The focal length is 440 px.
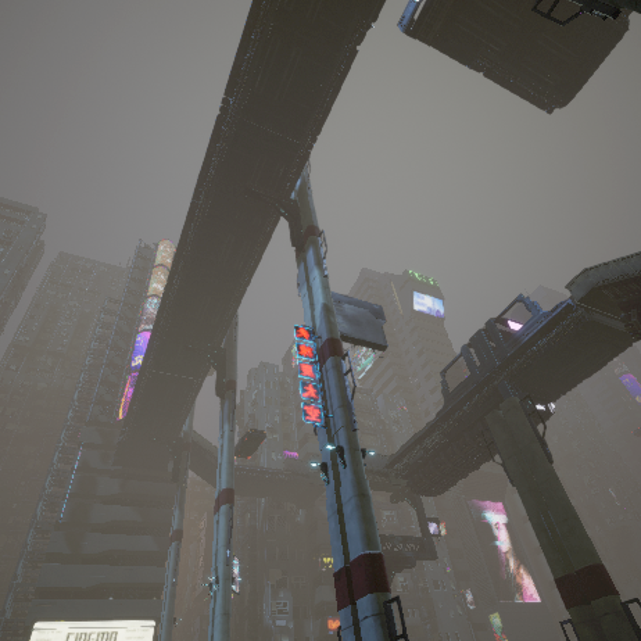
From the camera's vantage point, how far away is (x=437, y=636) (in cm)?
5636

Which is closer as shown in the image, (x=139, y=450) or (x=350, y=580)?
(x=350, y=580)

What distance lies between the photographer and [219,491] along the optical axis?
30206mm

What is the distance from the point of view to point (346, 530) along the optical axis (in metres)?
14.7

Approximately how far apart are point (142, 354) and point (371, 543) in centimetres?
5689

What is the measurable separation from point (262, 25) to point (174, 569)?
41107 mm

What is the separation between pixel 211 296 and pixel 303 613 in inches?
1534

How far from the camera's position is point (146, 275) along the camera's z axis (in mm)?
73678

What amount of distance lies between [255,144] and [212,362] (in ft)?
60.5

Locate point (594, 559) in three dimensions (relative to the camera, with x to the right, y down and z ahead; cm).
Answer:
(1086, 952, 1771)

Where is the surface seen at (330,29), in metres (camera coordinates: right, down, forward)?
(0.51, -14.75, 22.75)

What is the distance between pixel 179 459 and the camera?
46.1 m

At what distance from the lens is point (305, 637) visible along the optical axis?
48.5 meters

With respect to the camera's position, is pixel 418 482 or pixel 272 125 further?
pixel 418 482

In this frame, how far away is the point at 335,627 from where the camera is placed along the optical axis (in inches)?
1871

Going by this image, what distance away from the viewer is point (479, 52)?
2434 centimetres

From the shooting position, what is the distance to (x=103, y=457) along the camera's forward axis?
167ft

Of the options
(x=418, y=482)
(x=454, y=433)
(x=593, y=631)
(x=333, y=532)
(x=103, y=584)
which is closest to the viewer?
(x=333, y=532)

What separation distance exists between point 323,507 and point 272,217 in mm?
41149

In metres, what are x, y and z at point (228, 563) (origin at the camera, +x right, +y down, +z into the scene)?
(-5.45, 14.37, 25.92)

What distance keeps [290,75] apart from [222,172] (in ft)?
22.7

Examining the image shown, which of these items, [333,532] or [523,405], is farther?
[523,405]

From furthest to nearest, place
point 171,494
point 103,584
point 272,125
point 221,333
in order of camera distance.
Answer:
point 171,494 > point 103,584 > point 221,333 > point 272,125
